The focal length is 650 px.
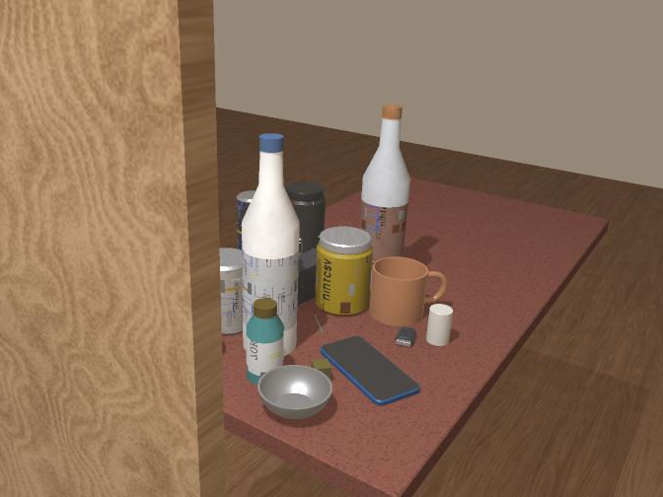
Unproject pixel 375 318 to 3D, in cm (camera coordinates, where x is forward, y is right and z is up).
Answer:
(100.5, 6.7, -10.7)

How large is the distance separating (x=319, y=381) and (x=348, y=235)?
0.872 ft

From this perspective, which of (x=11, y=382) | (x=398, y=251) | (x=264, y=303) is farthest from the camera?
(x=398, y=251)

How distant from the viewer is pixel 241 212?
109.8 cm

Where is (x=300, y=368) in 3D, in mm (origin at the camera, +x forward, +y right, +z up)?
(824, -39, -152)

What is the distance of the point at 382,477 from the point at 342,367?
196 mm

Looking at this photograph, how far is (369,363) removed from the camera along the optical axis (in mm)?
880

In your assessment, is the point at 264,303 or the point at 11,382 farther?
the point at 264,303

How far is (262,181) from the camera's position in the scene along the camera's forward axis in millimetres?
818

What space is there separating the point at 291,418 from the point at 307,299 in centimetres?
31.1

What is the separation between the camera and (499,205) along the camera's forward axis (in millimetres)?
1518

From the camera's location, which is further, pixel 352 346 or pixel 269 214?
pixel 352 346

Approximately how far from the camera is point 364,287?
100.1 centimetres

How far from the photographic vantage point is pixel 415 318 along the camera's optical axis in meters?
0.996

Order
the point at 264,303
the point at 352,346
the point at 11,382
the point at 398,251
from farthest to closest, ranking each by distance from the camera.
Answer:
the point at 398,251 > the point at 352,346 > the point at 264,303 > the point at 11,382

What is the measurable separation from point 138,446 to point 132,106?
0.193m

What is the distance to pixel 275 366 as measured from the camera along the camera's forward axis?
0.829m

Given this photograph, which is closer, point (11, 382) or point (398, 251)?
point (11, 382)

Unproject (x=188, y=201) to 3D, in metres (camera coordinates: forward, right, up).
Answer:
(0.276, -0.061, 0.020)

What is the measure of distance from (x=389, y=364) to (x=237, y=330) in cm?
22.6

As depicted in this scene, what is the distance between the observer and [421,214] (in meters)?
1.442

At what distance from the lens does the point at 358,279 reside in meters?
0.986

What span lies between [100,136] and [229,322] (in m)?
0.659
